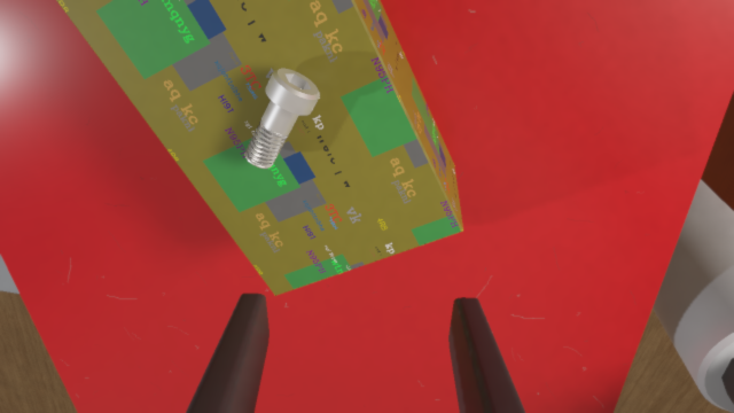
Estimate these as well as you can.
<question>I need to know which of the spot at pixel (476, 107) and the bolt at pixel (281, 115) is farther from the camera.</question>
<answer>The spot at pixel (476, 107).</answer>
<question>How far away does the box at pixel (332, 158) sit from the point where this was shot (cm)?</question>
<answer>20.8 cm.</answer>
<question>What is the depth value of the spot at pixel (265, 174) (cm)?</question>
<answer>21.4 cm.</answer>
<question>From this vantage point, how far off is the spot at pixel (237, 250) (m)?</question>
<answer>0.322 m.</answer>
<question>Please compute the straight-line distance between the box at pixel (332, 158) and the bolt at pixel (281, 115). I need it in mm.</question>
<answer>33 mm.</answer>
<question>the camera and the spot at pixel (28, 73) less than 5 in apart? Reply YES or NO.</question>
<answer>NO.</answer>
